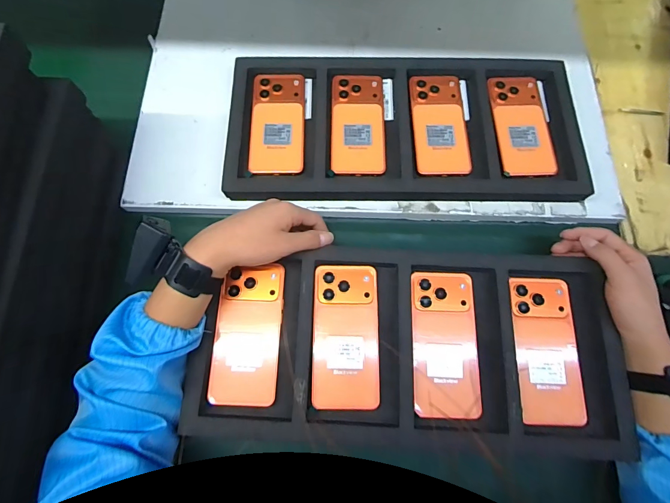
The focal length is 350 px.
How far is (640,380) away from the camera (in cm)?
38.1

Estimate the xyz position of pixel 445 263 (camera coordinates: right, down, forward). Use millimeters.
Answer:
(136, 14, 430)

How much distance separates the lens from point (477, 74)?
507 mm

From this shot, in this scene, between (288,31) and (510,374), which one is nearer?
(510,374)

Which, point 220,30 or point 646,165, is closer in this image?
point 646,165

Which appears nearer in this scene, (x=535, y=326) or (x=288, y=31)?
(x=535, y=326)

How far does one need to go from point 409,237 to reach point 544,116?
268 millimetres

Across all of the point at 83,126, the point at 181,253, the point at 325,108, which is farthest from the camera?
the point at 325,108

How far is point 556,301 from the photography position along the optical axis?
42.2 centimetres

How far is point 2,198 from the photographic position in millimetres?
316

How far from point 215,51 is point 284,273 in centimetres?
39.3

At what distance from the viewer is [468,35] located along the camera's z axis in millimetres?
576

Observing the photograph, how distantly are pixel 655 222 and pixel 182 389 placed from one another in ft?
2.163

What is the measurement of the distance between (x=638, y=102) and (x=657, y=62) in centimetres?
8.6

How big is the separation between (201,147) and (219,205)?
0.331 feet

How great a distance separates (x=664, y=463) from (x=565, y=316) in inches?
6.32

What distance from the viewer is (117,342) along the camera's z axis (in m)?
0.343

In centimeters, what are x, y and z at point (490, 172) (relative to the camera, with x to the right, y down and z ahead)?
(20.6, -10.4, 46.4)

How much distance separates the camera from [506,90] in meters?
0.514

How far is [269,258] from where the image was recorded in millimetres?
389

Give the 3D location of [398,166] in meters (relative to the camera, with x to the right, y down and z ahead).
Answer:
(0.086, -0.115, 0.473)

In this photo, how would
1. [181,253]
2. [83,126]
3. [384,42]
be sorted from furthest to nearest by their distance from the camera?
[384,42], [83,126], [181,253]

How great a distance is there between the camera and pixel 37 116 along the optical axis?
35.1cm
